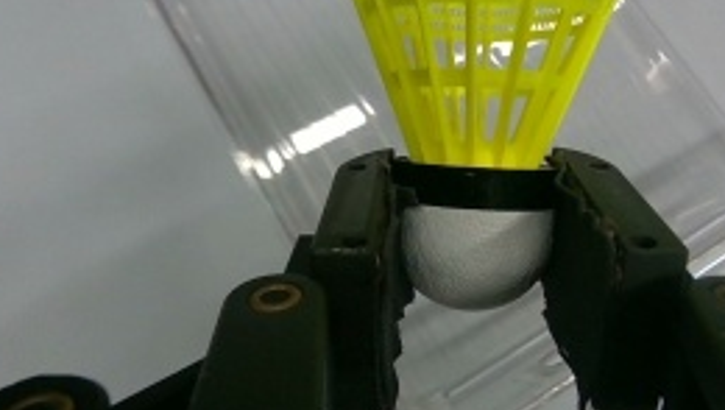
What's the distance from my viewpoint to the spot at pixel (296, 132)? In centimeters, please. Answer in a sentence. Measured from the camera, the spot at pixel (296, 132) is 22.0 cm away.
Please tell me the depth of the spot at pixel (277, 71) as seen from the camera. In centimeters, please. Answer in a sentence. As far as I can tell, the spot at pixel (277, 71) is 22.5 cm from the camera.
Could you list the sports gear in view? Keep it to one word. Shuttlecock
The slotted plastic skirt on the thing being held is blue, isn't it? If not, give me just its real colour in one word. Yellow
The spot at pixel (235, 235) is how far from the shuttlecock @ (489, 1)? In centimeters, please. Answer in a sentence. The distance from the shuttlecock @ (489, 1) to the spot at pixel (235, 235) is 15.4 cm.
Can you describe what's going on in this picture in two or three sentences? A dark gripper is holding a shuttlecock between its two jaws, with the pale rounded tip facing down in the picture and the bright yellow plastic skirt above. Behind it is a clear, shiny plastic container lying on a plain grey surface.
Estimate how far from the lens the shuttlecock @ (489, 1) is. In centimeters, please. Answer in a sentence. Along the camera's viewing axis, the shuttlecock @ (489, 1) is 7.6 cm out.
